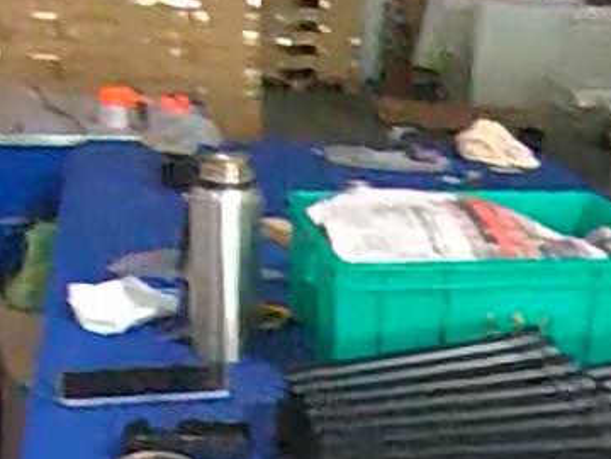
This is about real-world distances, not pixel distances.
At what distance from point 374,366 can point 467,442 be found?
15.7cm

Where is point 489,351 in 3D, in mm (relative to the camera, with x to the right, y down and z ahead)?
(166, 109, 941)

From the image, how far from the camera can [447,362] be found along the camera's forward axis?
0.938m

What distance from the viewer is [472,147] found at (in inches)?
80.12

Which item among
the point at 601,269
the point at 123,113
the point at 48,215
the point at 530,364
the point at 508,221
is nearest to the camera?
the point at 530,364

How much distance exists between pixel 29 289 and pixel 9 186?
0.368 metres

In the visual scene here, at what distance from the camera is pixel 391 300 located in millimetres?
1014

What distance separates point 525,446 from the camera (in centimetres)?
80.1

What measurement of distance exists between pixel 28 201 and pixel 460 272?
3.754ft

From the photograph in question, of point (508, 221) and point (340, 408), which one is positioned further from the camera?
point (508, 221)

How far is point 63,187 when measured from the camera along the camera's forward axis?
1.890 meters

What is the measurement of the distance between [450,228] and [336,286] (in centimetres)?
16.3

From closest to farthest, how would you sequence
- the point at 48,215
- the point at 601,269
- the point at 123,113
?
the point at 601,269 < the point at 48,215 < the point at 123,113

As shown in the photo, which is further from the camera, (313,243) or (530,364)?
(313,243)

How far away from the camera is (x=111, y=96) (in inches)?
85.31

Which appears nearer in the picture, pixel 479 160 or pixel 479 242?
pixel 479 242

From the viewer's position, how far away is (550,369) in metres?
0.911

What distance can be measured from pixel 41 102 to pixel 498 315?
1607 millimetres

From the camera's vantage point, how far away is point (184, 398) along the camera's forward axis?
101.5 cm

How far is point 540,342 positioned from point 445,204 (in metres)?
0.268

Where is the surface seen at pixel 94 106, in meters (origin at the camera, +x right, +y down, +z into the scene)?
(-0.420, -0.245, 2.202)

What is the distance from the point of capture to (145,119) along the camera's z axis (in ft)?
6.920

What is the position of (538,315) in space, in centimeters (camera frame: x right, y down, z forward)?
(23.0, 8.5, 102.8)
